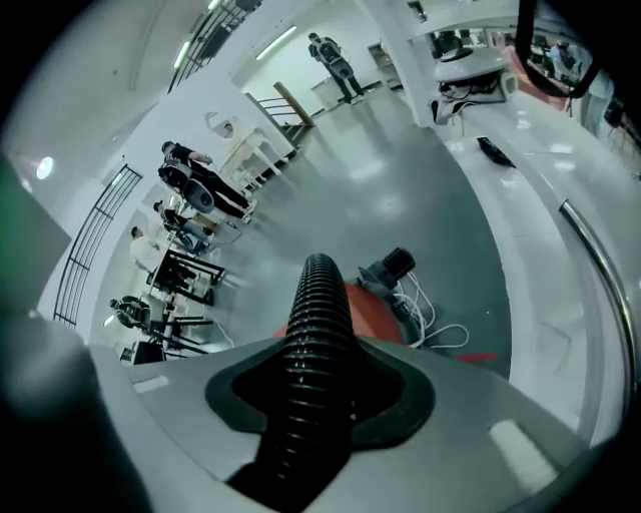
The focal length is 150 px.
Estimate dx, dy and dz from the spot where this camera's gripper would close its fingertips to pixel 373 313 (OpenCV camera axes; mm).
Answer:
(80, 19, 90)

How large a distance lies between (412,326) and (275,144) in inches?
113.15

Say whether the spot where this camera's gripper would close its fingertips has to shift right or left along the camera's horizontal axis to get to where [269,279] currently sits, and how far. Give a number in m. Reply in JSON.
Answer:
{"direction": "left", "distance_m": 0.380}

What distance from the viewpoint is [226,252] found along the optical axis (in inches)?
79.57

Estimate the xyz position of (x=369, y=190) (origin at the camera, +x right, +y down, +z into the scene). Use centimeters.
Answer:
(31.9, -45.4, 91.7)

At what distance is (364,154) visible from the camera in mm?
1140

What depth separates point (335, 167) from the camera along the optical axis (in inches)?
51.30

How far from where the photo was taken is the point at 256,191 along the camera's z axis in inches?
98.22

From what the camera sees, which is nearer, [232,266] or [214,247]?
[232,266]

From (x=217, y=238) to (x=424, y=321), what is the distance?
3.389m

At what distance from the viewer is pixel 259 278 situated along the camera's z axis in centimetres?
122.2

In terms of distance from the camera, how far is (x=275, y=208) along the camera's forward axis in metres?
1.642

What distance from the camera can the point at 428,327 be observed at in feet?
1.465

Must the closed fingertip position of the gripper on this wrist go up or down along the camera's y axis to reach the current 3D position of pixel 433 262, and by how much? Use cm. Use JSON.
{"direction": "up", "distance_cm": 4.7}

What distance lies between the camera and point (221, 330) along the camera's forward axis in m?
1.242

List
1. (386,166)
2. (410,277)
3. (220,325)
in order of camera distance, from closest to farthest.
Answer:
(410,277) < (386,166) < (220,325)

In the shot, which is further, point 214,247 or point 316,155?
point 214,247

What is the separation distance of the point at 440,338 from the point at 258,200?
2.513 meters

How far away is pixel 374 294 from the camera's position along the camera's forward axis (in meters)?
0.249

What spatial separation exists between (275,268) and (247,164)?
2223mm

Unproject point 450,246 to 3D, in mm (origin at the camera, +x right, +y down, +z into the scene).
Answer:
(530, -55, 508)

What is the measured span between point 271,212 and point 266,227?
22.0cm

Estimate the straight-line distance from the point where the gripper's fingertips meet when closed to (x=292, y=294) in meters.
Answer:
0.844

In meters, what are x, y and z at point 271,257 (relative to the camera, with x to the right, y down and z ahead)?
(-0.407, -0.028, 1.246)

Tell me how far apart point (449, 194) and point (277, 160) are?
2569 mm

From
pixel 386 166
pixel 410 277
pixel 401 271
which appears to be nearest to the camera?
pixel 401 271

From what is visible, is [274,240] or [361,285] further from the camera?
[274,240]
